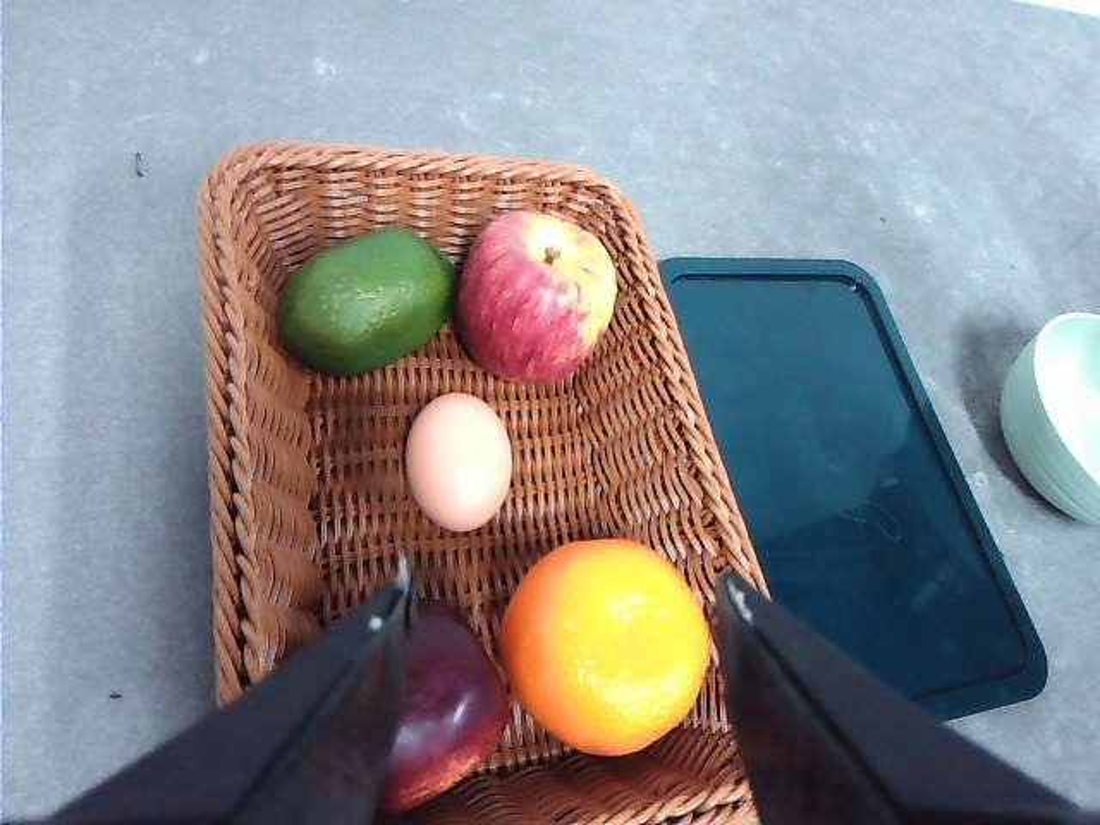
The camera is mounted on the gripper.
**How wide do my fingers need to spread to hold the avocado seen at (365, 298)?
(1) 135 mm
(2) 85 mm
(3) 54 mm**
(3)

**which of the dark red fruit seen at (452, 702) and the avocado seen at (365, 298) does the camera see from farther away
(1) the avocado
(2) the dark red fruit**
(1)

**Any idea how wide the apple seen at (537, 294) is?
(1) 69 mm
(2) 17 mm
(3) 34 mm**
(1)

**How much is the width of the pale egg seen at (459, 459)?
(1) 44 mm
(2) 25 mm**
(1)

**Between the apple seen at (537, 294) and the wicker basket seen at (239, 430), which is nearer the lens?
(1) the apple
(2) the wicker basket**
(2)

**How long is the avocado seen at (365, 298) physically?
(1) 79 mm
(2) 616 mm
(3) 156 mm
(4) 310 mm**
(1)

**the tray seen at (827, 449) or the pale egg seen at (459, 459) nearer to camera
(1) the tray
(2) the pale egg**
(2)

